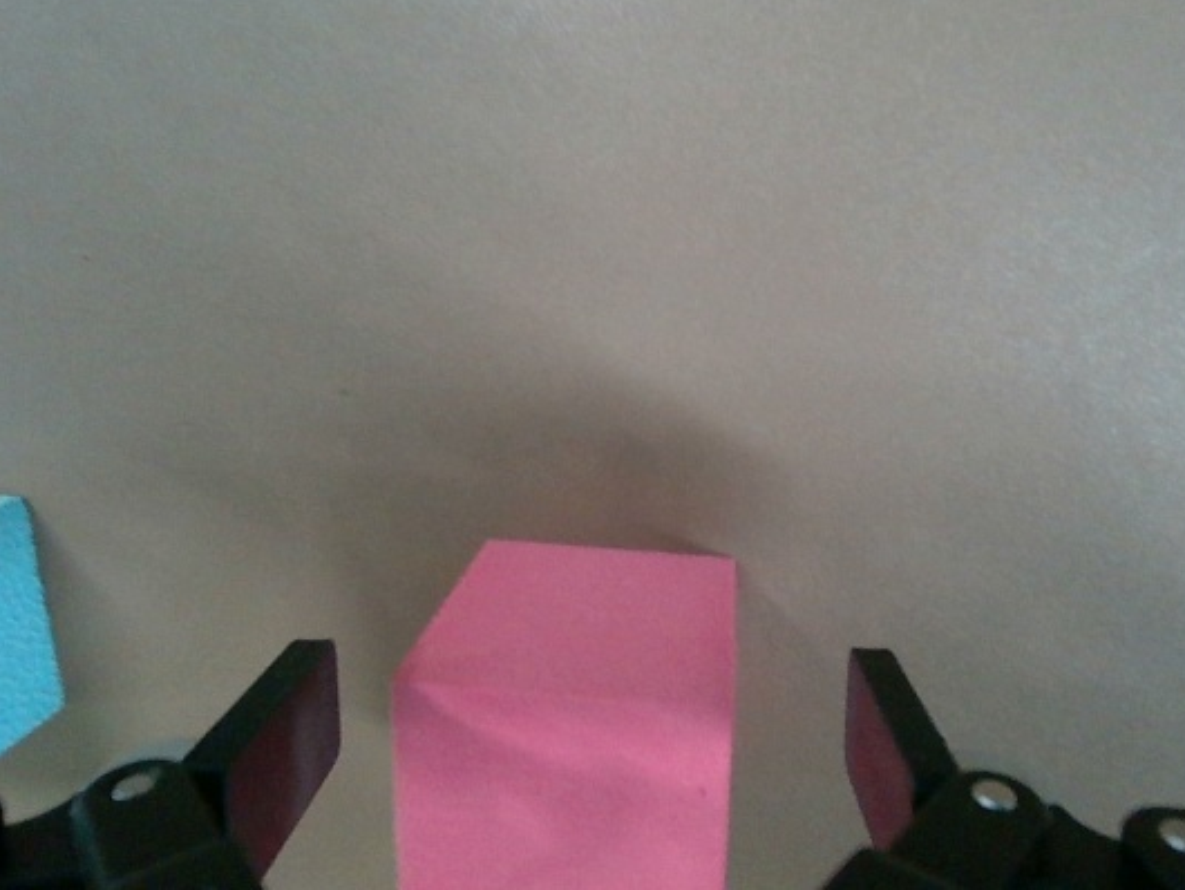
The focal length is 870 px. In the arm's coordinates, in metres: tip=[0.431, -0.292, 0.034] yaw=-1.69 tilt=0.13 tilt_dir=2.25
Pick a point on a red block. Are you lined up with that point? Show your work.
Red block: pixel (575, 709)
Going straight down, the gripper lands at: (594, 690)
Gap right in the image: about 0.000 m
Gap up in the image: about 0.007 m, after correcting for the viewing angle (in raw pixels, the point is below the landing spot)
Image right, in the arm's axes = (cos(yaw), sin(yaw)) = (cos(-1.69), sin(-1.69)) = (-0.119, -0.993)
Image up, in the arm's axes = (-sin(yaw), cos(yaw)) = (0.993, -0.119)
Move = gap right * image right + gap up * image up = 0.000 * (-0.119, -0.993) + 0.007 * (0.993, -0.119) = (0.007, -0.001) m
Target = tip + move = (0.431, -0.292) + (0.007, -0.001) = (0.438, -0.293) m
Distance to move = sqrt(0.007^2 + (-0.001)^2) = 0.007 m
Lined up (within 0.02 m)? 0.007 < 0.02, so yes
